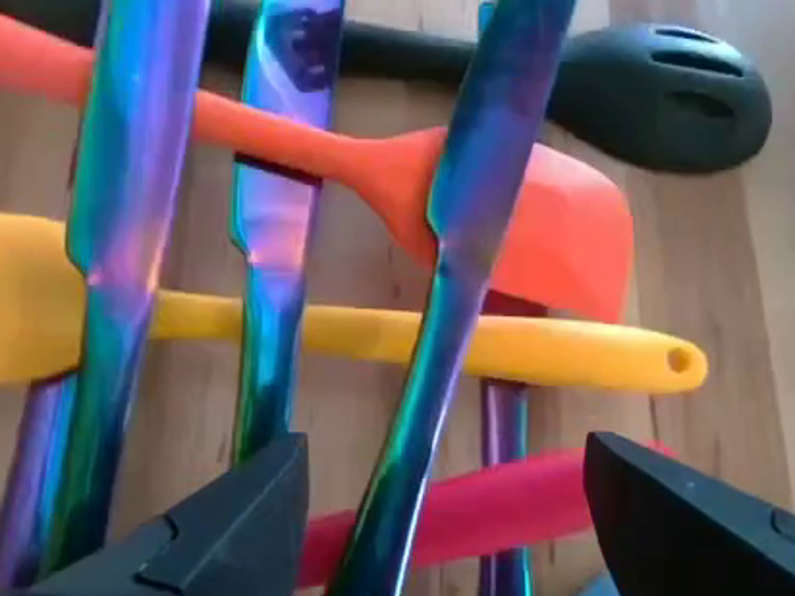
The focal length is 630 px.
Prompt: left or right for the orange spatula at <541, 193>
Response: Right.

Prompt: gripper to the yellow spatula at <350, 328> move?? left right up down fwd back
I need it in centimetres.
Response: Left by 2.1 cm / up by 0.9 cm / forward by 4.0 cm.

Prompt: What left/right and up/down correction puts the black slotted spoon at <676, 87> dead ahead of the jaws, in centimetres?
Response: Right by 7.7 cm / up by 6.3 cm.

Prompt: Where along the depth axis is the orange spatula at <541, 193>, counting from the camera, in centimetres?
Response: 14.8 cm.

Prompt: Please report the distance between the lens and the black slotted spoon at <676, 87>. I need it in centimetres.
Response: 19.5 cm.

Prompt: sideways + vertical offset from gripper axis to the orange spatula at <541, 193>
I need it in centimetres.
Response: Right by 2.4 cm / up by 3.8 cm.

